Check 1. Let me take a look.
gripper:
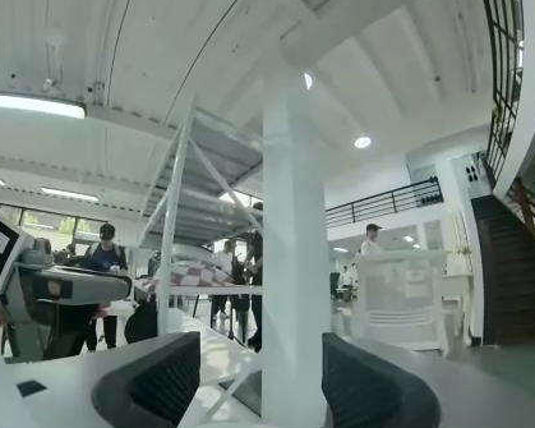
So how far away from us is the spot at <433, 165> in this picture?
435 centimeters
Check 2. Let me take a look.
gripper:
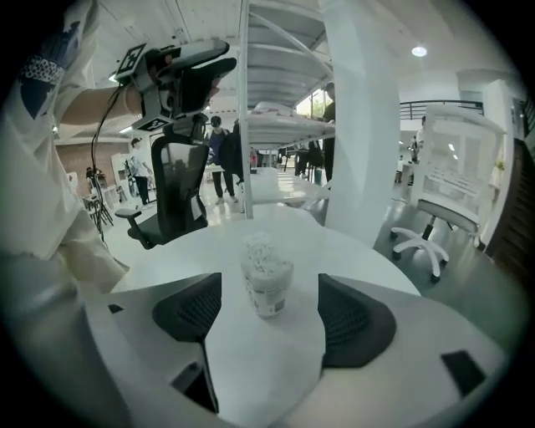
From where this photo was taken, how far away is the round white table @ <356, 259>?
20 centimeters
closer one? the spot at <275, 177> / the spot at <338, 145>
the spot at <338, 145>
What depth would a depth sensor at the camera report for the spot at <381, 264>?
18 centimeters
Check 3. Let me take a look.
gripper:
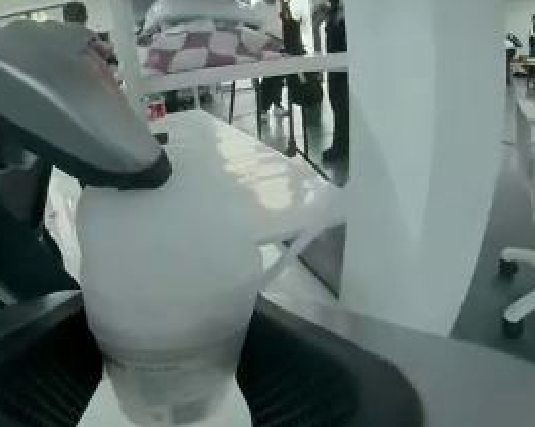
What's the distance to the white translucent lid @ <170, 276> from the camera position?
7 centimeters
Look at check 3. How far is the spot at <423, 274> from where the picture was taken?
63 centimeters
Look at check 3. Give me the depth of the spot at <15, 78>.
6 centimeters
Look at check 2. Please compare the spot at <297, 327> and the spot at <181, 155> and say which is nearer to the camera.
the spot at <297, 327>
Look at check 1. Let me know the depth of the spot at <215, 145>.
114 centimeters
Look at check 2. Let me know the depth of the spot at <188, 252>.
23 centimeters
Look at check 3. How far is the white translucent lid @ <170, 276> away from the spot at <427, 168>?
54 centimeters
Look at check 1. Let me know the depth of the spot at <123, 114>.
183 centimeters
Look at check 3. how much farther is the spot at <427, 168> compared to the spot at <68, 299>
44 centimeters
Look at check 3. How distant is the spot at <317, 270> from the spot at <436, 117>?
97 centimeters
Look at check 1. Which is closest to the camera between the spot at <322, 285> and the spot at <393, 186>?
the spot at <322, 285>
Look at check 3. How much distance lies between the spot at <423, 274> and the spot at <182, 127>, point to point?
157 centimeters
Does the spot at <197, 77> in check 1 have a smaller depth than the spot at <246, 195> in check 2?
no
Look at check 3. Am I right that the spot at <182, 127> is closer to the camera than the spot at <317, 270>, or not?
no
